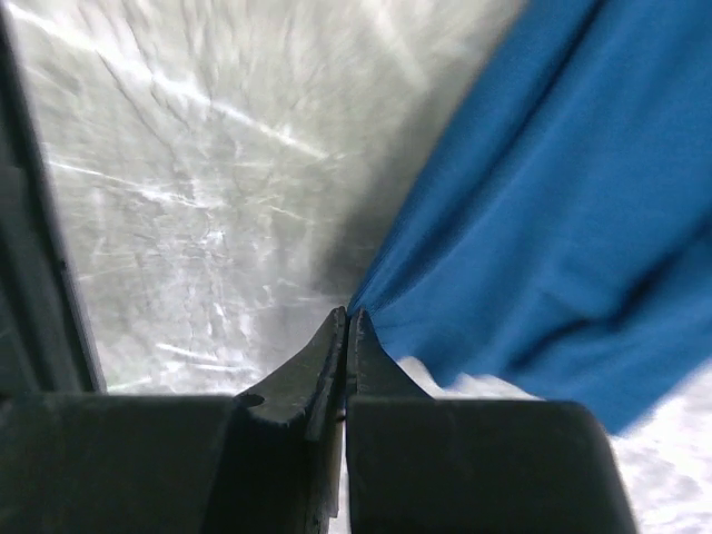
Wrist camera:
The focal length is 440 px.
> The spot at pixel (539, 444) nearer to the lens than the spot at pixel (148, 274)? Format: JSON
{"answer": true}
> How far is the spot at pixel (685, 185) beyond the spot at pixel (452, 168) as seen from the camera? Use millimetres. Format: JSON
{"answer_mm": 23}
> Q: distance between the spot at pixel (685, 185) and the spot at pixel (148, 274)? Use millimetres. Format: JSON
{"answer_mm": 212}
